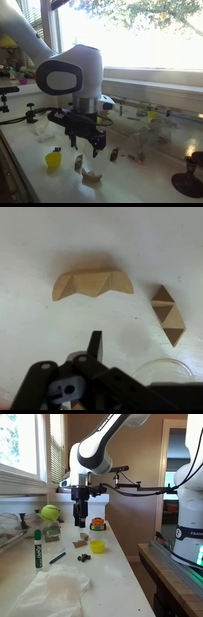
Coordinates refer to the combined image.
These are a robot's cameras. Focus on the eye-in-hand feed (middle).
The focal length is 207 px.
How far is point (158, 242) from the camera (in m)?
0.20
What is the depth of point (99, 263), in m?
0.20
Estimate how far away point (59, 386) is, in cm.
11.0
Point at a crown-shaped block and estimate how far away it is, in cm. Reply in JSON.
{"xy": [92, 282], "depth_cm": 18.0}
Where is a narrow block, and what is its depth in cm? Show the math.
Pixel: (169, 315)
Edges: (157, 291), (179, 338)
Size in pixels = √((179 − 157)² + (338 − 291)²) = 52 px
Actual size ≈ 5.5 cm
Distance from the camera = focal length × actual size / size in pixels = 207 × 5.5 / 52 = 21.9 cm
